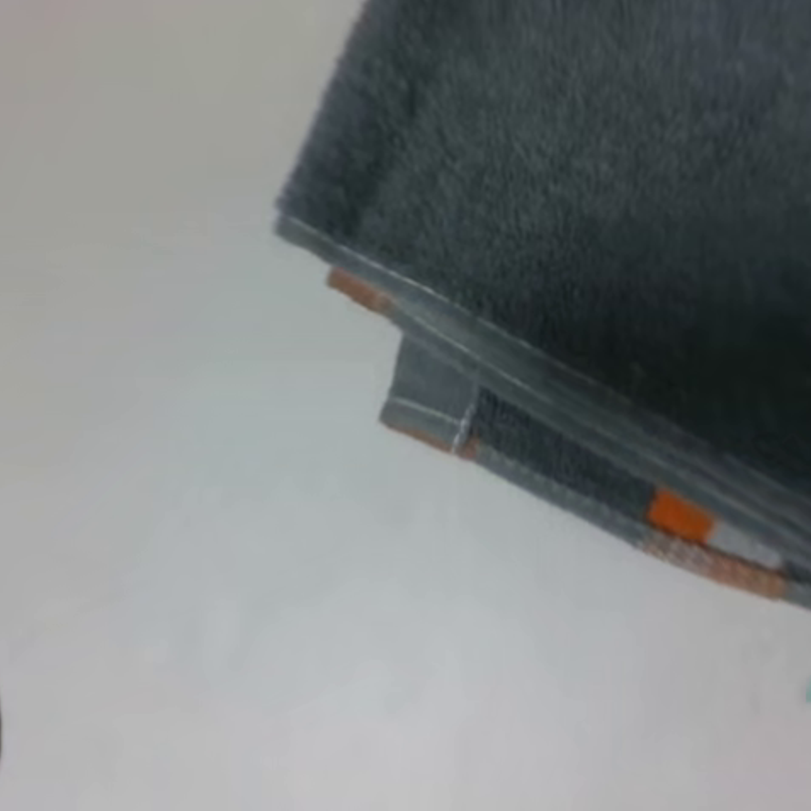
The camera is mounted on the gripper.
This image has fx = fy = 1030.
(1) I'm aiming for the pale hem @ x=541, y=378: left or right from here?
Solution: right
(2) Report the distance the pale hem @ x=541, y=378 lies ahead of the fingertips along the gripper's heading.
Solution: roughly 6.6 centimeters
